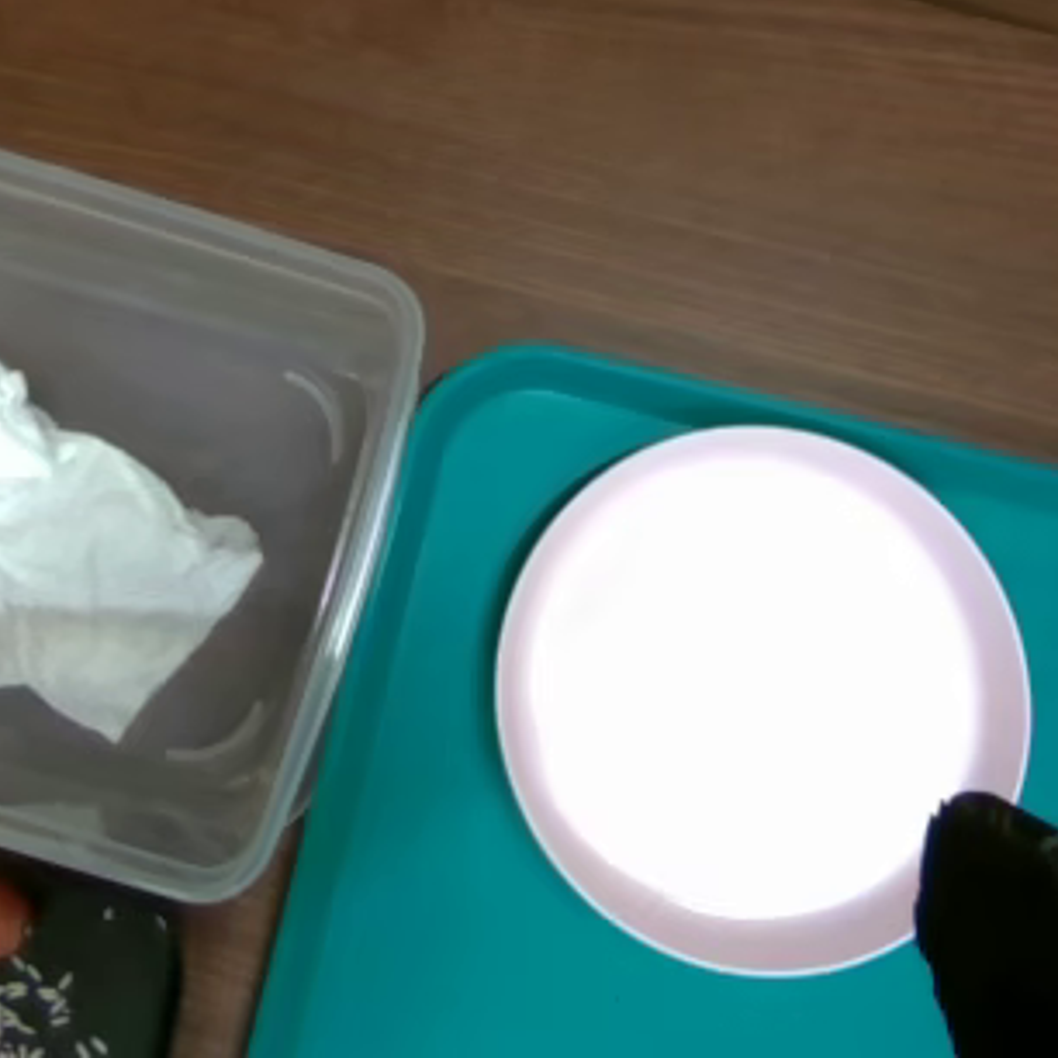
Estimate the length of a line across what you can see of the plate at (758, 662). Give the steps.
Physical span ≈ 18.7 cm
Edges: (595, 904), (919, 486)
Span in pixels = √((919 − 595)² + (904 − 486)²) = 529 px
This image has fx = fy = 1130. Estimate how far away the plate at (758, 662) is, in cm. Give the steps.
Distance = focal length × physical span / span in pixels = 1130 × 18.7 / 529 = 39.9 cm
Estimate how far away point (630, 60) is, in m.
0.453
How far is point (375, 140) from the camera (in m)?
0.446
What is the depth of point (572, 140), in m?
0.447
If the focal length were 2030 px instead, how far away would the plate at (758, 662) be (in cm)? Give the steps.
Distance = focal length × physical span / span in pixels = 2030 × 18.7 / 529 = 71.8 cm
